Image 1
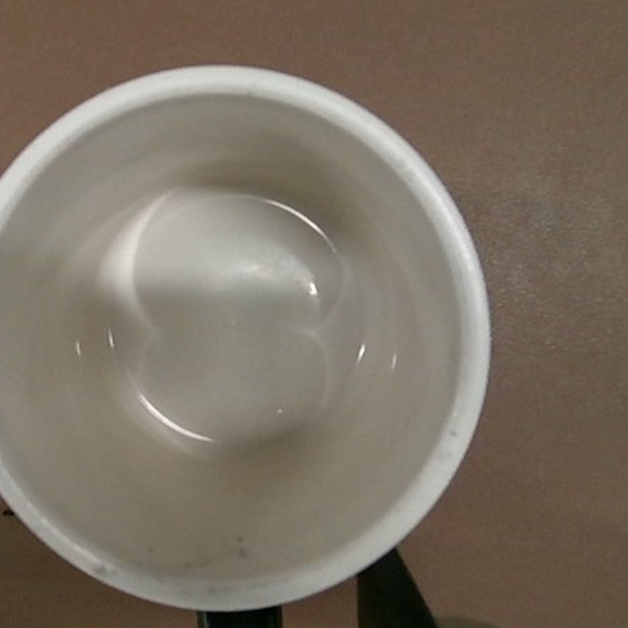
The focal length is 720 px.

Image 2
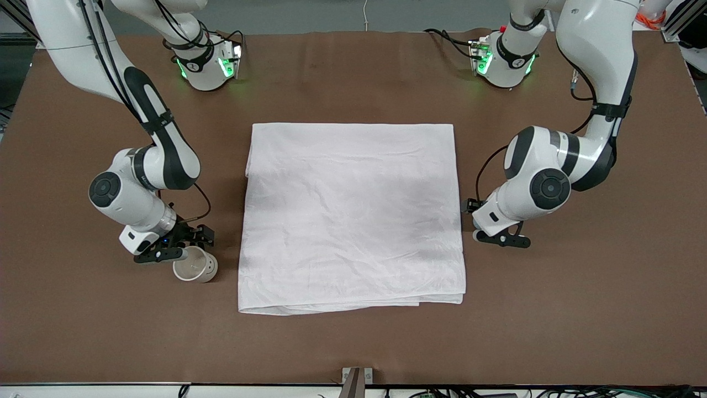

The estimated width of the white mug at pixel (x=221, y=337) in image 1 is nine centimetres.
